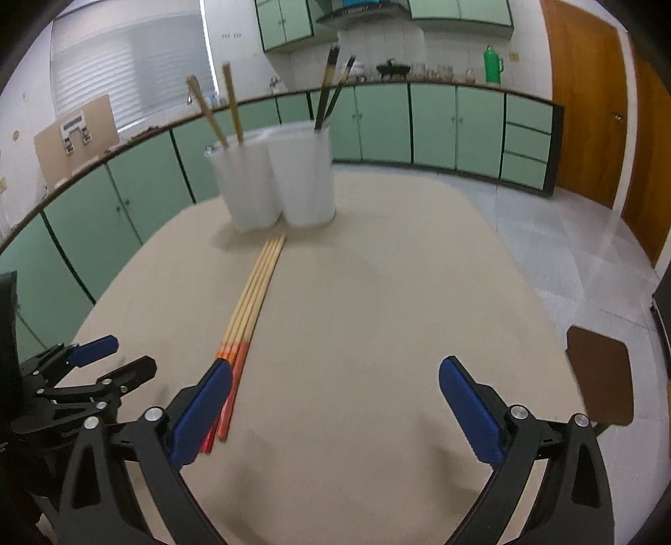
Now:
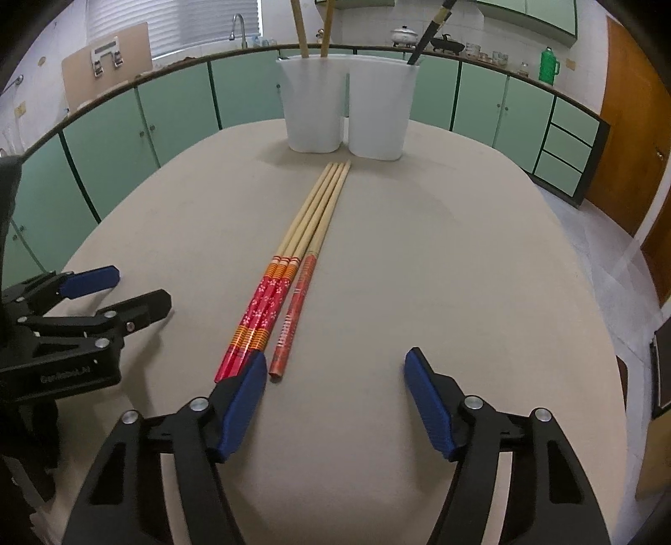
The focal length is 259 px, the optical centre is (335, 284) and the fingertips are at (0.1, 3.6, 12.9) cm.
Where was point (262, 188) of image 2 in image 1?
[214, 275]
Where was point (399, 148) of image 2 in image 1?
[329, 211]
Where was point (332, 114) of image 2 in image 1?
[263, 193]
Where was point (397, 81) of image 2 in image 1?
[309, 153]
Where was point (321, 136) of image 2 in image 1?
[258, 213]
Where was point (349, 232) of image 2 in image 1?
[278, 313]
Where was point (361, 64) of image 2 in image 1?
[275, 144]
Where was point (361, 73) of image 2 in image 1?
[277, 152]
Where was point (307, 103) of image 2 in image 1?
[238, 188]
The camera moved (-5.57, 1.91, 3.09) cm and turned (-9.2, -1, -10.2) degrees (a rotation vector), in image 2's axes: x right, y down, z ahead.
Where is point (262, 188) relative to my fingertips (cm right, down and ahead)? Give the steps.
Match in image 1: (214, 275)
Lens distortion: too large to triangulate
Depth ≈ 23.6 cm
Right of the camera ≈ -7.2 cm
Down from the camera ≈ -9.6 cm
From the fingertips = (right, down, depth) - fingertips = (-7.2, -9.6, 23.6) - (0.1, 3.6, 12.9) = (-7.3, -13.2, 10.7) cm
Between the fingers? no
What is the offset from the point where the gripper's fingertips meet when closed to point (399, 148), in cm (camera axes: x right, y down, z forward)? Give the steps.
Match in image 1: (329, 211)
Lens distortion: too large to triangulate
Depth ≈ 26.6 cm
Right of the camera ≈ 7.5 cm
Down from the camera ≈ -16.0 cm
From the fingertips = (right, down, depth) - fingertips = (7.5, -16.0, 26.6) - (0.1, 3.6, 12.9) = (7.4, -19.6, 13.7) cm
Between the fingers? no
